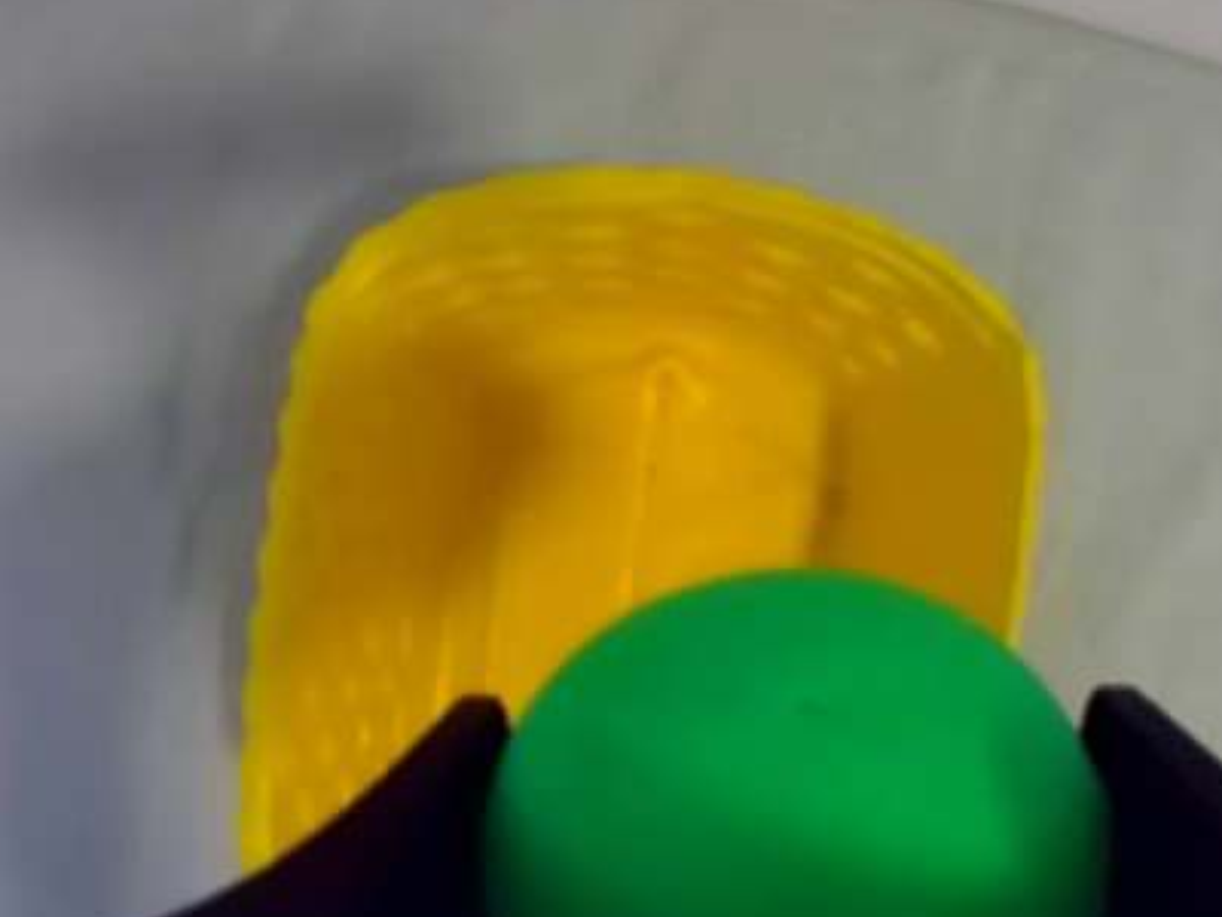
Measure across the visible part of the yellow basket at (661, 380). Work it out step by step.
Real span ≈ 19.4 cm
Edges: (262, 556), (1012, 325)
Apparent span = √((1012 − 262)² + (556 − 325)²) = 785 px
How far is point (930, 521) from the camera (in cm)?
33.9
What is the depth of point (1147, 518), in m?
0.410
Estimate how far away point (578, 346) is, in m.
0.378
